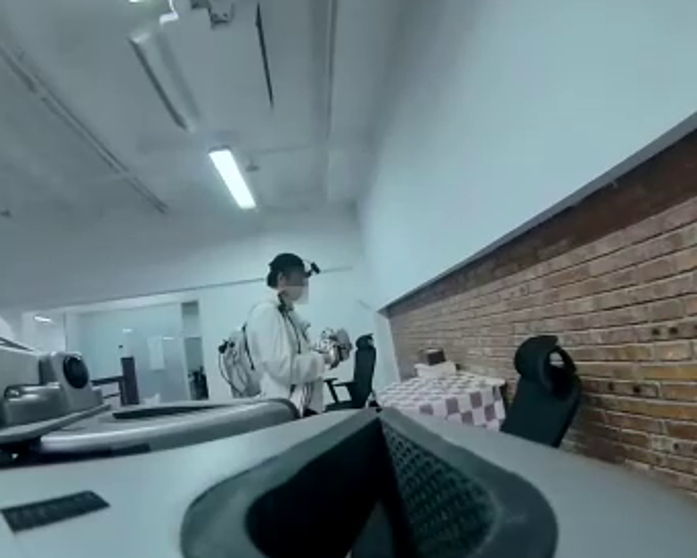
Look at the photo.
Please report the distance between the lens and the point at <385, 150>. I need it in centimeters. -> approximately 254.1cm
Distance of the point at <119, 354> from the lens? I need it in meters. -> approximately 4.107m
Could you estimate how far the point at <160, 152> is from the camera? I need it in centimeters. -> approximately 295.6cm
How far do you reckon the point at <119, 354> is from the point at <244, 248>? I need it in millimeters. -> approximately 2514mm
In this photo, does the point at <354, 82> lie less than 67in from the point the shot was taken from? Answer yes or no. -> no
